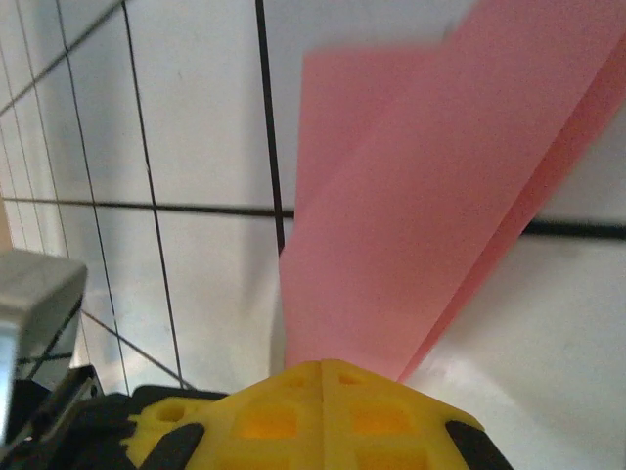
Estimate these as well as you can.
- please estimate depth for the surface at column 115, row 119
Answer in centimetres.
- 21.6 centimeters
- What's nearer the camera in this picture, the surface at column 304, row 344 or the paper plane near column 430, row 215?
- The paper plane near column 430, row 215
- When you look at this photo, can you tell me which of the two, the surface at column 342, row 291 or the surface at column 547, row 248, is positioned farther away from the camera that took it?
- The surface at column 342, row 291
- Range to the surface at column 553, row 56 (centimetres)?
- 7.1 centimeters
